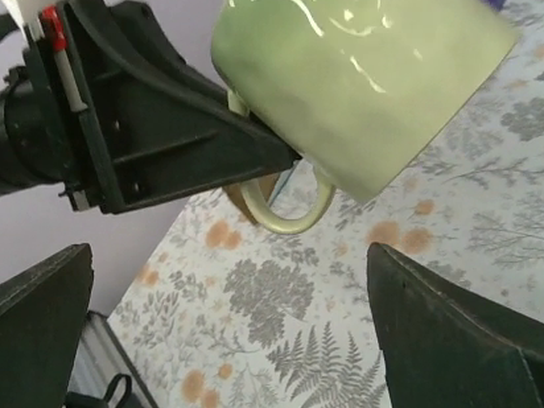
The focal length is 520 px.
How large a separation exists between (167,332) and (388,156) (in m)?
0.627

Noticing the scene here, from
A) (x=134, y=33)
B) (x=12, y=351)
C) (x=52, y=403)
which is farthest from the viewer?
(x=134, y=33)

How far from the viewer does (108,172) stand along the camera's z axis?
228 mm

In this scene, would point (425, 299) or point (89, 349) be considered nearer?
point (425, 299)

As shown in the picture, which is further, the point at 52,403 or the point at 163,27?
the point at 163,27

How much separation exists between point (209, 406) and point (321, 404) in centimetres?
16.0

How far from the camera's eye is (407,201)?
588 millimetres

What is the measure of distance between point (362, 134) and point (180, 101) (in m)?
0.086

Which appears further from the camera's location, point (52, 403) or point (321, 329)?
point (321, 329)

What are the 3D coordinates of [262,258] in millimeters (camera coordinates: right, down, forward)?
(-14, 71, 690)

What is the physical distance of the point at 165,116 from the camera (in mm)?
228

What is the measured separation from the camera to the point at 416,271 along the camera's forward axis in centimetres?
11.9

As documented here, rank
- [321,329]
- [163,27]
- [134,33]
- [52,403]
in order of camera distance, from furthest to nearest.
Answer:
[163,27]
[321,329]
[134,33]
[52,403]

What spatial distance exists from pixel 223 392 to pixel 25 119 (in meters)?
0.466

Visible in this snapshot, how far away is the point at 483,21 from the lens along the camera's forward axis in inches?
6.63

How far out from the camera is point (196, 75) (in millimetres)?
246

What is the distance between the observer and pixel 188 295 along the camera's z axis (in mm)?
752

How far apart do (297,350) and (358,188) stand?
0.424 meters

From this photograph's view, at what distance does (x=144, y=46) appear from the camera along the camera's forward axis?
0.802ft

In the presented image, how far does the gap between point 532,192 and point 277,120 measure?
1.282 ft

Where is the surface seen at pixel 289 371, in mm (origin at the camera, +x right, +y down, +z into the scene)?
(19, 184, 577)

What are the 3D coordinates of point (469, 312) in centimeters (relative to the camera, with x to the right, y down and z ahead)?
(3.5, 1.9, 9.6)

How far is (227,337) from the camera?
26.05 inches
